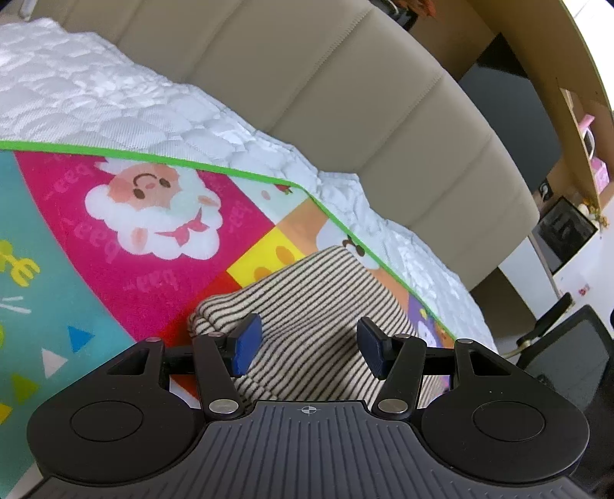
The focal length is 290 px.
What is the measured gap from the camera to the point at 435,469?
0.04m

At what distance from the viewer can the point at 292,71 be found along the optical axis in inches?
16.24

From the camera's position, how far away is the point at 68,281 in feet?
0.38

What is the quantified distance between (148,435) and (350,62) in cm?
52.4

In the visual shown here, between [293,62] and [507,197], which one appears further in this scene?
[507,197]

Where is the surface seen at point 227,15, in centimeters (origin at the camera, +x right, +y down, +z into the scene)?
(-13.8, -39.4, 34.1)

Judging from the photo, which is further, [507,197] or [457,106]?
[507,197]

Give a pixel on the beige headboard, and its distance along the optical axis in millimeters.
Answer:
(345,96), 444 millimeters

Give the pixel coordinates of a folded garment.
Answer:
(307, 307)

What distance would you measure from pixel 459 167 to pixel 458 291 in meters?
0.30

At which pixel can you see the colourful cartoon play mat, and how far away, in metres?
(115, 230), 0.159 metres

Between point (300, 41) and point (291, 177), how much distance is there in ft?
0.80

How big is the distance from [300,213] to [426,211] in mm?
366

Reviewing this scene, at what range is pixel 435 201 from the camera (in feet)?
1.88

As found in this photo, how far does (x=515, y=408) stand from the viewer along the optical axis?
0.157 feet

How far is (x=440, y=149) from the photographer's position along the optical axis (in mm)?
506

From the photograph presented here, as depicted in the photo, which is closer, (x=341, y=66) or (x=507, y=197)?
(x=341, y=66)

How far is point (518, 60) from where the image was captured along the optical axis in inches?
26.83

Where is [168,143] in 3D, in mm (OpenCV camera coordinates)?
(-153, -119, 269)

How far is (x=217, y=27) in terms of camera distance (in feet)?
1.16
